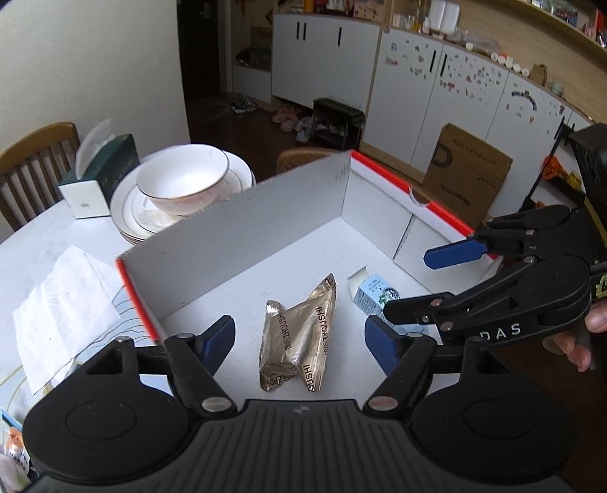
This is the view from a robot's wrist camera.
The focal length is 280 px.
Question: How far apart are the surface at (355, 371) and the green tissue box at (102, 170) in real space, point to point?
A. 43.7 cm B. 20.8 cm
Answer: A.

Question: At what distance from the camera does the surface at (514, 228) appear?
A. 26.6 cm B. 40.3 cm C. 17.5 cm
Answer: C.

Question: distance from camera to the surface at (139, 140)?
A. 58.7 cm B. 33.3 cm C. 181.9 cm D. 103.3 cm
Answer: D.

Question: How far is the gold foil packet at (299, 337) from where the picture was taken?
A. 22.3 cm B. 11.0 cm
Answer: A.

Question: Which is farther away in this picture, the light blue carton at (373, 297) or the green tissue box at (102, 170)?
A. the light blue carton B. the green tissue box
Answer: B.

